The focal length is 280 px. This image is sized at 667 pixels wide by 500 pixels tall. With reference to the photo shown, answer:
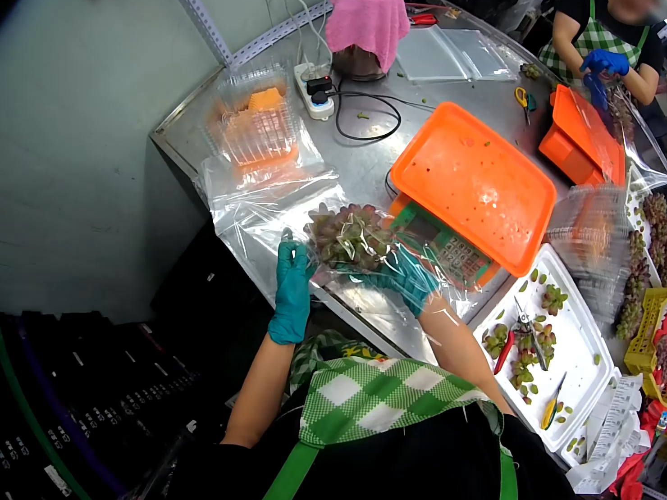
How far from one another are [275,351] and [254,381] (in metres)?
0.05

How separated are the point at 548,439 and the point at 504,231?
56.1 centimetres

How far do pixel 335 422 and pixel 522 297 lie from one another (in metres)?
0.51

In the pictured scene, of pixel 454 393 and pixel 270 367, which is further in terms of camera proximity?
pixel 270 367

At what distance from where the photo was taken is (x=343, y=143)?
57.4cm

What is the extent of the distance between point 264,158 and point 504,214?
0.48 m

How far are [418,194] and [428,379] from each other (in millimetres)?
293

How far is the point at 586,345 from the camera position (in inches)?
18.48

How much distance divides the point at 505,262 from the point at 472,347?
0.567 feet

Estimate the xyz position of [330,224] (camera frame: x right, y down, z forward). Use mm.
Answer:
(-5, -39, 417)

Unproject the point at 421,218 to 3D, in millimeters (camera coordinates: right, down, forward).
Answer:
(154, -57, 470)

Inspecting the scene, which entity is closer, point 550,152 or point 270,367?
point 270,367

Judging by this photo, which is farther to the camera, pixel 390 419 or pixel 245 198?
pixel 245 198

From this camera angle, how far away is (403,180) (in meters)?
0.42

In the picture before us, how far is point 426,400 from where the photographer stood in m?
0.20

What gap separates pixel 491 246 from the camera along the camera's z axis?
0.41 metres

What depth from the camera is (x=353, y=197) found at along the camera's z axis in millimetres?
547

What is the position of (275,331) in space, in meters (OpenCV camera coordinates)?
(-0.080, 0.110, 0.358)

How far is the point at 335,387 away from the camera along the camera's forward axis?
225 mm

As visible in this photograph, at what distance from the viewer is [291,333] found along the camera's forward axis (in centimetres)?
36.1

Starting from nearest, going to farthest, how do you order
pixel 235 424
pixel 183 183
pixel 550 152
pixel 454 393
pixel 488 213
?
1. pixel 454 393
2. pixel 235 424
3. pixel 488 213
4. pixel 550 152
5. pixel 183 183

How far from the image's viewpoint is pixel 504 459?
0.450ft

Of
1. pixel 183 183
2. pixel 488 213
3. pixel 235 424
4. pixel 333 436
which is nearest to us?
pixel 333 436
